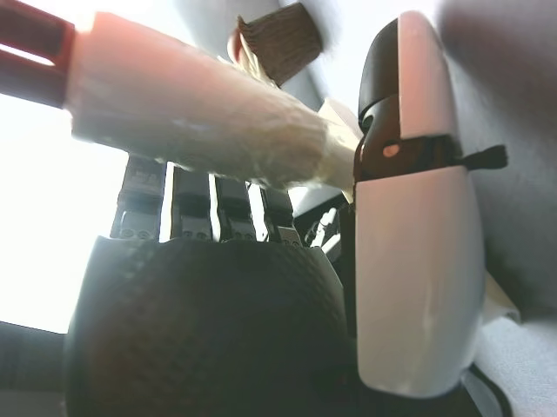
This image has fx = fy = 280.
- What is the Euclidean distance between pixel (268, 28) and pixel (293, 55)? [centimetres] Format: JSON
- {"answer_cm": 3.0}
- distance from camera to pixel (293, 55)? [centimetres] Format: JSON
- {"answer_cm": 24.2}
- Is pixel (268, 28) out past 51 centimeters from the camera? Format: JSON
- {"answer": false}
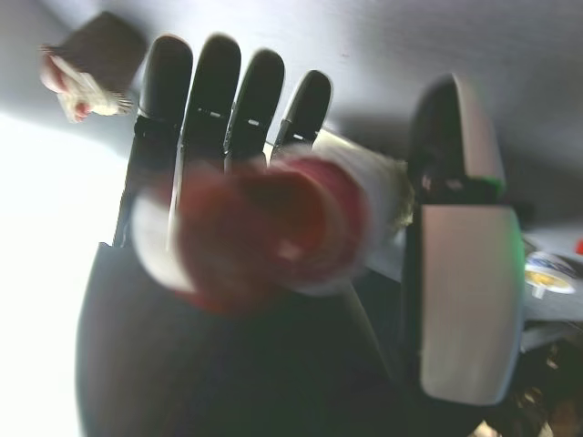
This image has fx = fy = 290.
- What is the Euclidean distance between pixel (333, 133) and pixel (142, 42)? [centimetres] Format: JSON
- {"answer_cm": 18.7}
- distance from camera to pixel (380, 139)? [centimetres] Format: JSON
- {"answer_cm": 22.0}
- Is pixel (536, 264) out past 10 centimeters from the camera? Format: JSON
- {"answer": true}
